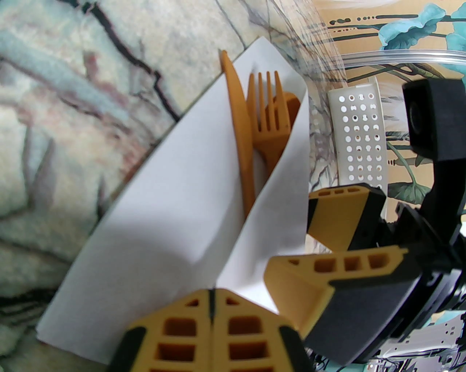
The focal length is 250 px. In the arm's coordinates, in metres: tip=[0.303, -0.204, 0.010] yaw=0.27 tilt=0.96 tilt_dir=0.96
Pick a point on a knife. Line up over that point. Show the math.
Knife: pixel (239, 120)
Spot straight below the gripper: (195, 289)
Gap right in the image ≈ 0.026 m
Gap up in the image ≈ 0.076 m
Image right, in the arm's axes = (cos(yaw), sin(yaw)) = (cos(0.27), sin(0.27)) = (0.964, 0.267)
Image up, in the arm's axes = (-sin(yaw), cos(yaw)) = (-0.267, 0.964)
Move = gap right × image right + gap up × image up = 0.026 × (0.964, 0.267) + 0.076 × (-0.267, 0.964) = (0.005, 0.080) m
Goal = tip + move = (0.303, -0.204) + (0.005, 0.080) = (0.308, -0.124) m
Distance to move = √(0.005² + 0.080²) = 0.080 m
Lined up to begin with (within 0.02 m)? 0.080 ≥ 0.02, so no
